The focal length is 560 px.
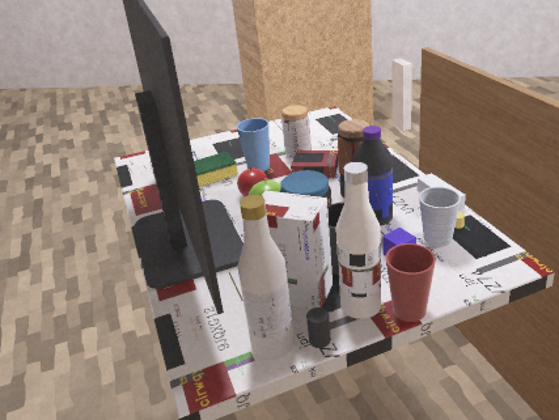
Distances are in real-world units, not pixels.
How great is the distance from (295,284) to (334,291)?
0.253ft

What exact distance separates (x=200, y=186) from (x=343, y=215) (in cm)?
50.9

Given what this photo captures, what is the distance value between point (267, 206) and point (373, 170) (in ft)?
0.767

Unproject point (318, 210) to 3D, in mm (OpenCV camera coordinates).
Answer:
(54, 0, 763)

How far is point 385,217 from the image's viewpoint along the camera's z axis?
985 millimetres

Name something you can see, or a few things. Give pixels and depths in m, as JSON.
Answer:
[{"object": "cup", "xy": [255, 143], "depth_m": 1.154}, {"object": "bottle", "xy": [263, 284], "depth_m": 0.691}, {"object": "sponge", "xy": [215, 168], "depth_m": 1.169}]

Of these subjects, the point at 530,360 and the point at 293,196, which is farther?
the point at 530,360

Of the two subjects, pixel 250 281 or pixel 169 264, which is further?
pixel 169 264

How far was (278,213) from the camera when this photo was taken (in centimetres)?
76.6

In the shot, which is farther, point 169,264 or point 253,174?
point 253,174

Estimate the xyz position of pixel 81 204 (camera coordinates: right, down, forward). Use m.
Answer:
(-0.922, -0.027, 2.652)

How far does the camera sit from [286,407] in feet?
5.208

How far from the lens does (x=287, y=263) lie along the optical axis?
2.623 feet

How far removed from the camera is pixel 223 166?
1175 millimetres

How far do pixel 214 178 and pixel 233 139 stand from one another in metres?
0.209

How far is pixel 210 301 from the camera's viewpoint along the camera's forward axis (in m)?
0.871

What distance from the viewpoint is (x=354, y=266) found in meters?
0.755

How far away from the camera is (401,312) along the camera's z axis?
2.572 ft
